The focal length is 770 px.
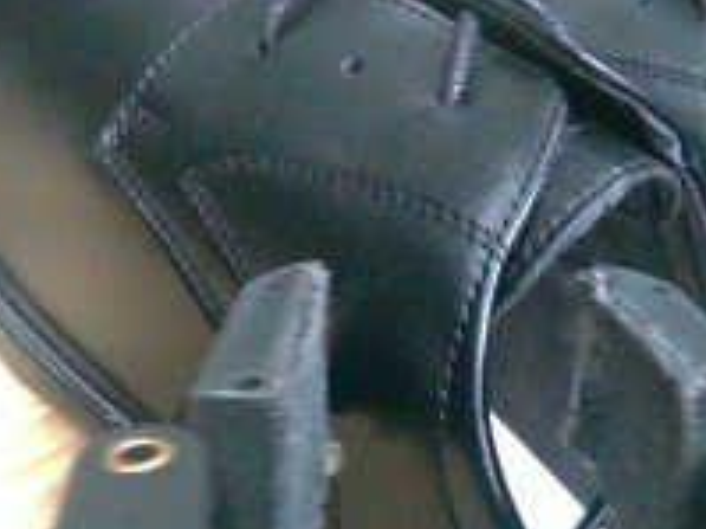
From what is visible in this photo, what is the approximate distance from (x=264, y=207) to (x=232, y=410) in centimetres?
5.3

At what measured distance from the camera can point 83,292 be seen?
0.533 feet

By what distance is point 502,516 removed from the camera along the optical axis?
0.091 m

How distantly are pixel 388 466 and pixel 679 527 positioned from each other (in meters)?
0.037

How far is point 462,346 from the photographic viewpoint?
0.309 feet

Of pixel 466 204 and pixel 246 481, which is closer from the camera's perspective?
pixel 246 481

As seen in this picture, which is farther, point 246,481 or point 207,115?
point 207,115

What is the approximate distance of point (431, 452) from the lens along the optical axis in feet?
0.310

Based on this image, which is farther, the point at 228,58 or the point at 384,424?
the point at 228,58

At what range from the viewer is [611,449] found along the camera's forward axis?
9.0cm

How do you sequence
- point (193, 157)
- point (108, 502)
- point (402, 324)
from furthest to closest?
point (193, 157)
point (402, 324)
point (108, 502)

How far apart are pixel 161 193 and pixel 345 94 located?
0.039 meters

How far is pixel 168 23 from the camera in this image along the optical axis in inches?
5.71

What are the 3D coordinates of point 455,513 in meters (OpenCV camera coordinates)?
(0.013, 0.031, 0.093)

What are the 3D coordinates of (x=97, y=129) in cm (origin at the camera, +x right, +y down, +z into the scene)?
(-4.8, -2.5, 14.8)

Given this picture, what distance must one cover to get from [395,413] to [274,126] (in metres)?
0.051

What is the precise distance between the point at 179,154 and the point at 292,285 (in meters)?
0.049

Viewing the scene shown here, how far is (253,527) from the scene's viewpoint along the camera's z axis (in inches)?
2.90

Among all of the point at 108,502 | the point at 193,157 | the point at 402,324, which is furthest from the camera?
the point at 193,157

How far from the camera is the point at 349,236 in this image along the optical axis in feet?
0.349

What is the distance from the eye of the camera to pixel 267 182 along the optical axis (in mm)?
120

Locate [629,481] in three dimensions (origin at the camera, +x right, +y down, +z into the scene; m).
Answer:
(0.031, 0.025, 0.085)
